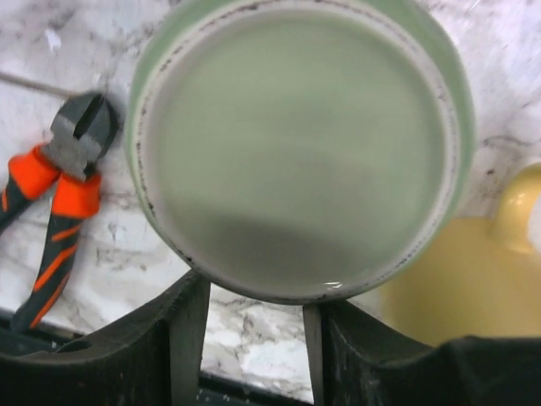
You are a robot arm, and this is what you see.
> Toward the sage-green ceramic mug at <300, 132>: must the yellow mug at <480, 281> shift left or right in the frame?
left
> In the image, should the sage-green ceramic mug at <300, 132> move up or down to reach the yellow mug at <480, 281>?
down
